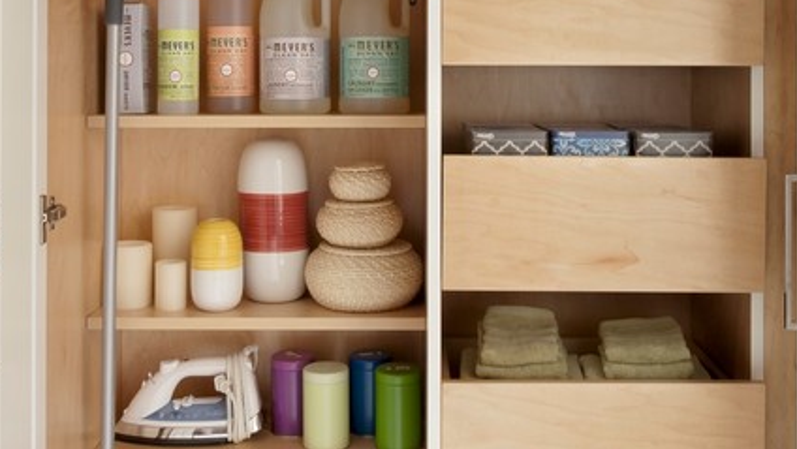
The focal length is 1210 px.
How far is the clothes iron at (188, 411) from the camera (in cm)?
204.9
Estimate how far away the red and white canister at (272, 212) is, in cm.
211.3
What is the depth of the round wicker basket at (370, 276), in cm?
201.0
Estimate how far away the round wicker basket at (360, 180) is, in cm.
207.0
